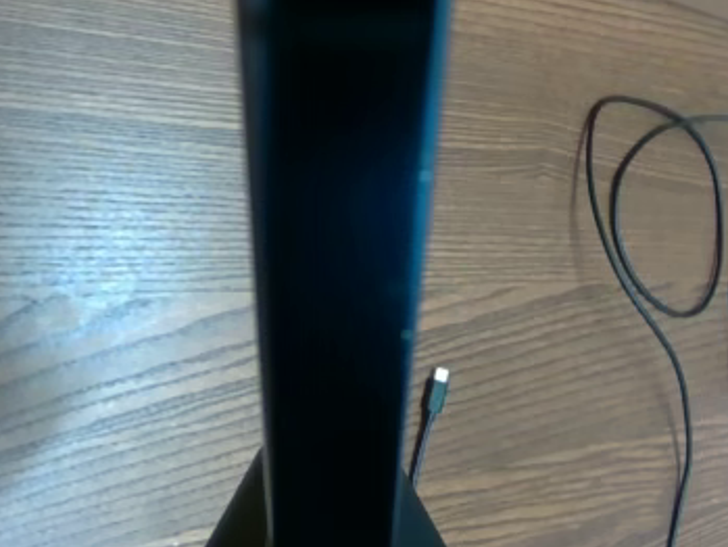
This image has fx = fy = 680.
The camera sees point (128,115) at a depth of 340 mm.
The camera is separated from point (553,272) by 508 mm.
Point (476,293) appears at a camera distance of 464 mm.
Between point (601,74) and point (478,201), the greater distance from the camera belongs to point (601,74).
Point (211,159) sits 364 mm from the camera.
